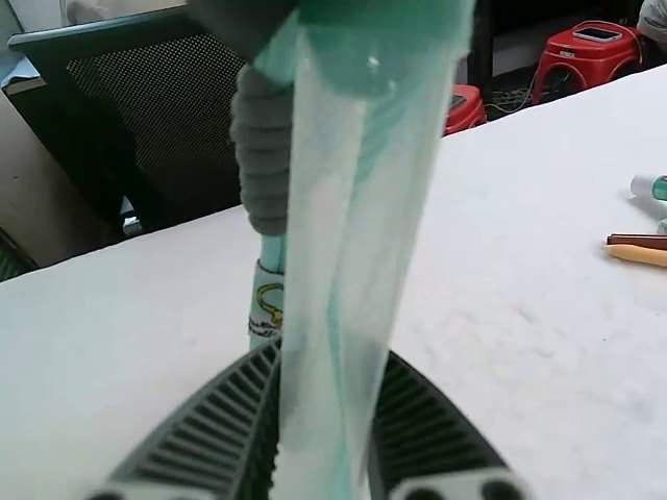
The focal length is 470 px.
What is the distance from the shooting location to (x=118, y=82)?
60.0cm

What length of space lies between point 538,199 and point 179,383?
0.301 meters

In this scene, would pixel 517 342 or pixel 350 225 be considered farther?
pixel 517 342

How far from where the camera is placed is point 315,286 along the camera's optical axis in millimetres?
98

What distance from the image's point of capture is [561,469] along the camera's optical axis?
0.724ft

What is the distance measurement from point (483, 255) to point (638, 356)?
4.60 inches

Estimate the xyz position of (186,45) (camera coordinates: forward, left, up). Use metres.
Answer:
(0.583, 0.183, 0.256)

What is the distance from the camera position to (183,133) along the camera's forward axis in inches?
26.71

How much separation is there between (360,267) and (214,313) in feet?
0.949

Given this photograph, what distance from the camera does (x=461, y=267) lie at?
33.7cm

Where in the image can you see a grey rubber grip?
(263,156)

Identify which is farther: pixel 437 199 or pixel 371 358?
pixel 437 199

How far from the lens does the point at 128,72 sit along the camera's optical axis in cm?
59.1

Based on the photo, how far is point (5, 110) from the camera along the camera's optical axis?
1033 millimetres

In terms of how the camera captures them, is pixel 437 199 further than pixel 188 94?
No

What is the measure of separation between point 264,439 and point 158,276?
35.5 cm

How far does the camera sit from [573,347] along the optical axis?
267 mm

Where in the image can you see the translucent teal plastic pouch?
(344, 207)

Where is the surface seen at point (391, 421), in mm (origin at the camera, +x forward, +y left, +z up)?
(98, -12, -35)
